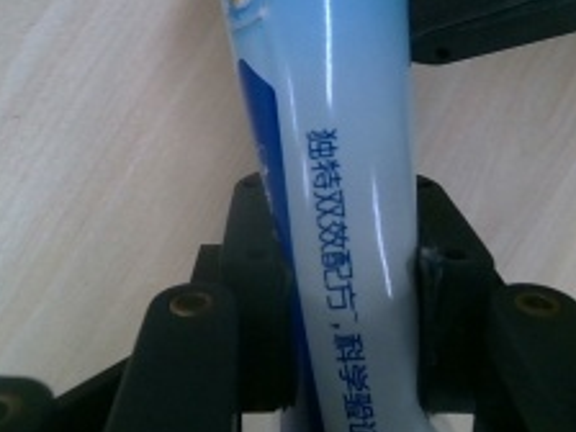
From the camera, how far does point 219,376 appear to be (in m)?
0.06

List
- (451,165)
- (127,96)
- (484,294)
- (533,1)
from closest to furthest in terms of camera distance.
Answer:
(484,294), (533,1), (127,96), (451,165)

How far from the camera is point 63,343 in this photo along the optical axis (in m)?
0.17

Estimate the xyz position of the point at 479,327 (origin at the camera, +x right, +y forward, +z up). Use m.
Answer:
(0.026, 0.077, -0.015)

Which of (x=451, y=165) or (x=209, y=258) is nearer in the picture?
(x=209, y=258)

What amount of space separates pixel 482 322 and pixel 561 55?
0.546 feet

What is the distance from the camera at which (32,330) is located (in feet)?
0.53

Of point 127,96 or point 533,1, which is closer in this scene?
point 533,1

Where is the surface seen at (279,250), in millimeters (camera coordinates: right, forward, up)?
(-1, 83, -5)

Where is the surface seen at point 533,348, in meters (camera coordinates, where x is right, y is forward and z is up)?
(0.028, 0.064, -0.015)

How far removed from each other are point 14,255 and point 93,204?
0.086 feet

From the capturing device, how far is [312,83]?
0.246ft

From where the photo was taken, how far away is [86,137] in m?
0.16

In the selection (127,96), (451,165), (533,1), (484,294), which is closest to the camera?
(484,294)

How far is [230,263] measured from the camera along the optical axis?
80 millimetres

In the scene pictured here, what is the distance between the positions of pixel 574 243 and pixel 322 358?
16.5 cm

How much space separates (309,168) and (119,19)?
4.46 inches

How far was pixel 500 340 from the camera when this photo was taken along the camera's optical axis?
6.8 centimetres

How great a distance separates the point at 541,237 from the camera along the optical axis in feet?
0.68

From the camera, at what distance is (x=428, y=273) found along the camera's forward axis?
0.254ft

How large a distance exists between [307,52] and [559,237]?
169 mm

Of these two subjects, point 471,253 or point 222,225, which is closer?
point 471,253
